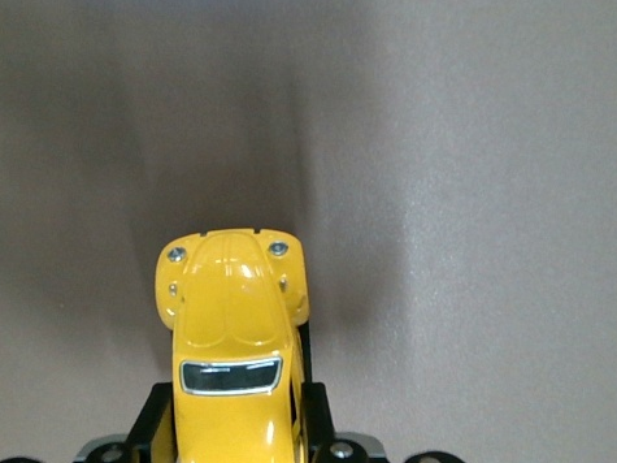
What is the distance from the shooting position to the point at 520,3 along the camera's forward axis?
15.0 centimetres

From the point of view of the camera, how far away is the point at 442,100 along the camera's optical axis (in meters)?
0.156

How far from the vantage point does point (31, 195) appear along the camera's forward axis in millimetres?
161

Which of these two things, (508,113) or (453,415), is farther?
(453,415)

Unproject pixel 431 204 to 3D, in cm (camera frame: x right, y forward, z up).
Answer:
(3.9, 16.3, 0.9)

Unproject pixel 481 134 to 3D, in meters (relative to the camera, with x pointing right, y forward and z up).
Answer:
(0.053, 0.158, 0.030)

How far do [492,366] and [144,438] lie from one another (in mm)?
115

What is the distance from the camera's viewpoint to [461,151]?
0.159m

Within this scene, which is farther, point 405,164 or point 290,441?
point 405,164

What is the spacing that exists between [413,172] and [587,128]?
0.054 meters

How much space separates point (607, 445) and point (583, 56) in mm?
129

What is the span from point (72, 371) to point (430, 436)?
0.422ft

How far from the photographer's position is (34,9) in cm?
14.8

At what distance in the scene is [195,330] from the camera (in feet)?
0.436

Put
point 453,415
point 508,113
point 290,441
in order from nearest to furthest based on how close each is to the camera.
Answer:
point 290,441, point 508,113, point 453,415

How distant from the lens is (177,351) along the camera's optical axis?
0.134 metres

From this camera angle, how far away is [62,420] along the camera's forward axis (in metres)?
0.177
